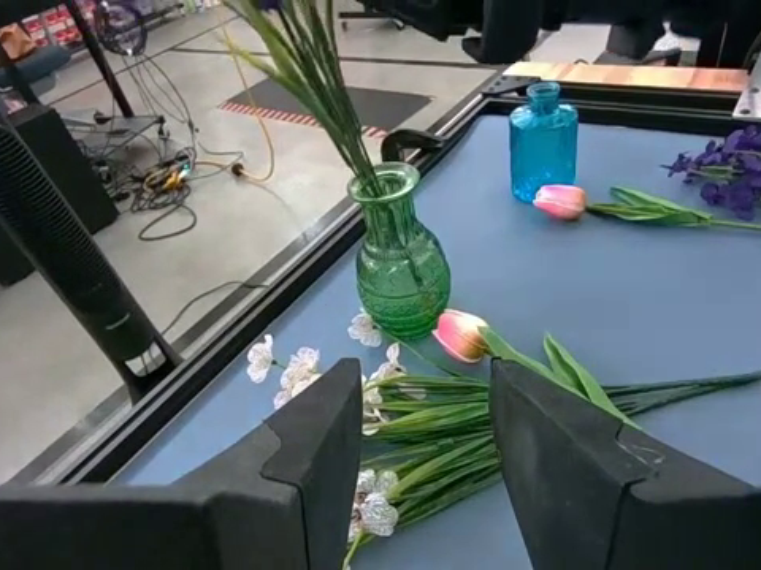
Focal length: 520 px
(1) Looking across the image horizontally, which side of the gripper fingers is the leaf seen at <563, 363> on?
[A] right
[B] left
Solution: A
(2) With the blue vase seen at <543, 121> as the reference, is the green vase seen at <401, 266> to its left or right in the image?
[A] left
[B] right
Solution: A
(3) On screen, relative to the blue vase seen at <543, 121>, is the leaf up or down?
[A] down
[B] up
Solution: A
(4) Using the wrist camera's axes, express the position of the pink tulip seen at <560, 200> relative to the blue vase seen at <543, 121> as left/right, up/down and forward/back distances.
[A] 0.02 meters to the right, then 0.07 meters up, then 0.00 meters back
[B] 0.02 meters to the right, then 0.07 meters down, then 0.00 meters back
Solution: B
(5) Quick one: in the image, is the green vase seen at <401, 266> down or up from the blue vase seen at <543, 121>?
[A] down
[B] up
Solution: A
